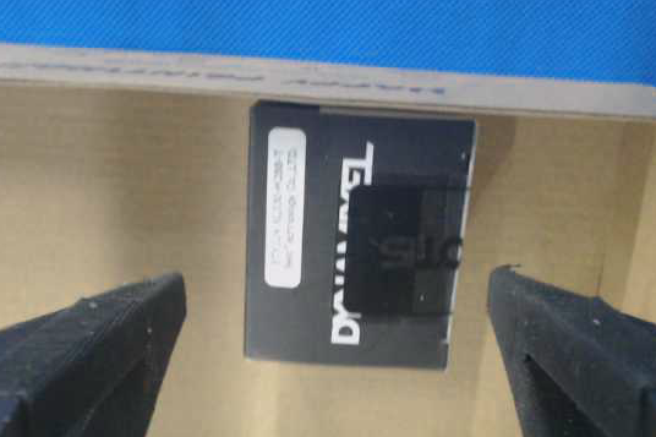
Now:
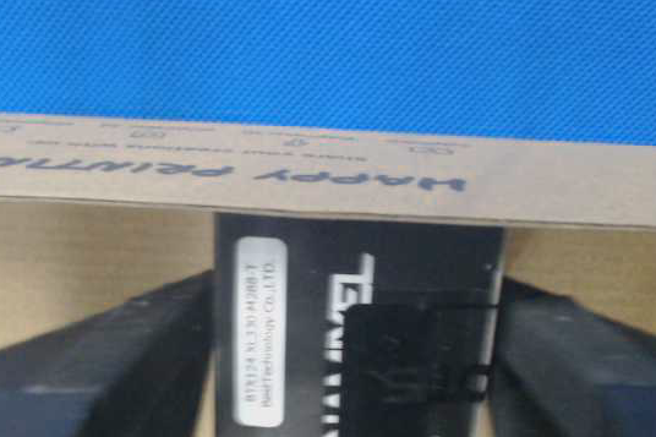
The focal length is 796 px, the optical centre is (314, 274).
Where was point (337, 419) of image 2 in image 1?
[343, 280]
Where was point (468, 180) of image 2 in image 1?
[447, 89]
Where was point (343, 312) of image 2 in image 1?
[349, 191]
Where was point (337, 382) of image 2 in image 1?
[343, 250]
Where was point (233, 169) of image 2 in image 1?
[264, 78]
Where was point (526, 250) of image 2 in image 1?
[500, 170]
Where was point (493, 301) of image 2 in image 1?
[467, 184]
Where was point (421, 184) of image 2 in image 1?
[410, 89]
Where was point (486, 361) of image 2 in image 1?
[461, 235]
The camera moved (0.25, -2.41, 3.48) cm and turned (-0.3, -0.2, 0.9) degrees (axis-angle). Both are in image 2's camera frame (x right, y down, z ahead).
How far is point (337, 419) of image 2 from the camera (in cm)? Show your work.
In image 1: (343, 280)
Lens distortion: small
With the camera's turn undone = (343, 280) rotated by (0.3, 0.2, -0.9) degrees = (346, 275)
Parallax in y = 275 - 419 = -144 px
Pixels from centre = 275 - 274 = 1 px
Depth = (focal length * move down - pixels from centre * move ahead) / parallax = (796 * (-2.41) - 1 * 3.48) / (-144) = (-1918.36 - 3.48) / (-144) = -1921.84 / (-144) = 13.3 cm
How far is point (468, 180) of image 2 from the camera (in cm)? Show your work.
In image 1: (447, 89)
Lens distortion: small
With the camera's turn undone = (447, 89) rotated by (0.3, 0.2, -0.9) degrees = (447, 82)
Parallax in y = 82 - 180 = -98 px
Pixels from centre = 82 - 274 = -192 px
Depth = (focal length * move down - pixels from centre * move ahead) / parallax = (796 * (-2.41) - (-192) * 3.48) / (-98) = (-1918.36 - (-668.16)) / (-98) = -1250.2 / (-98) = 12.8 cm
